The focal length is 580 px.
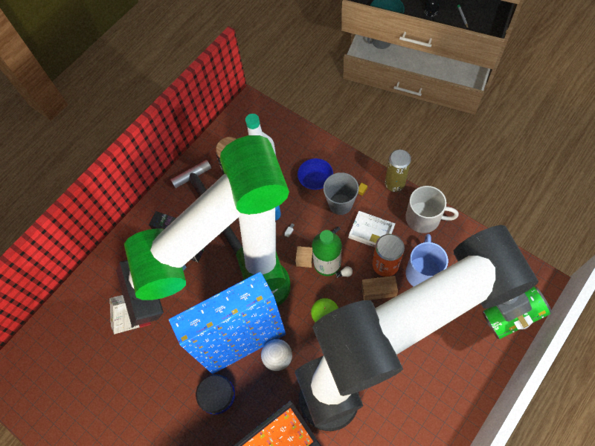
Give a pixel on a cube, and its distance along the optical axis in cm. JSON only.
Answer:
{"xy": [304, 256], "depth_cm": 141.7}

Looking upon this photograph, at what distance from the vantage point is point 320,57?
260.2 centimetres

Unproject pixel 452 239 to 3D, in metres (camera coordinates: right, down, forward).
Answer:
(0.389, 0.042, 1.454)

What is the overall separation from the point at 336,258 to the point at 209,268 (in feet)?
1.101

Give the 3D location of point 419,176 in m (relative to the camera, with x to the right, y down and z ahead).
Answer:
(0.492, -0.187, 2.329)

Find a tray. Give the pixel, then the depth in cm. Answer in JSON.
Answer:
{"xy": [370, 229], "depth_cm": 147.5}

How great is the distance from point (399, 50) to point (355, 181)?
1.351 metres

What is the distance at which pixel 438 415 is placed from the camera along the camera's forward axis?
1.286 m

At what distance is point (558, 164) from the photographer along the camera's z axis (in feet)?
7.598

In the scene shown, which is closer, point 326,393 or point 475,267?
point 475,267

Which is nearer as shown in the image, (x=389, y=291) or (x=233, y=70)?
(x=389, y=291)

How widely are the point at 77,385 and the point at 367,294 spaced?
2.339 ft

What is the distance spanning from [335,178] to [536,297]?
0.550m

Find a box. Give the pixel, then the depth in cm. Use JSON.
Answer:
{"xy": [230, 324], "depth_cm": 110.8}

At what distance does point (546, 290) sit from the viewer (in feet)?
4.553

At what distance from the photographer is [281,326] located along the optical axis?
1301 mm

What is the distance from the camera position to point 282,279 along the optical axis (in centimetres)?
127.8

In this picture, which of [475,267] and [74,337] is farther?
[74,337]

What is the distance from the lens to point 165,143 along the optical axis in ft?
5.037

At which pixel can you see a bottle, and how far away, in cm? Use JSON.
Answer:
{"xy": [326, 253], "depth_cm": 131.4}

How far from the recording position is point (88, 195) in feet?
4.546
